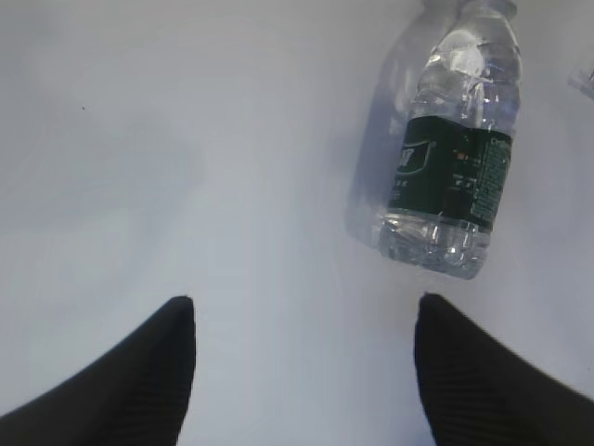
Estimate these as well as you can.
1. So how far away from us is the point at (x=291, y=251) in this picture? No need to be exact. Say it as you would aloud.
Twelve inches.
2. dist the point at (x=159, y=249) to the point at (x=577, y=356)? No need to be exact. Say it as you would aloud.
Eleven inches.
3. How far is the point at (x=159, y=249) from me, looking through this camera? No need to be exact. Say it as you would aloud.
Twelve inches.
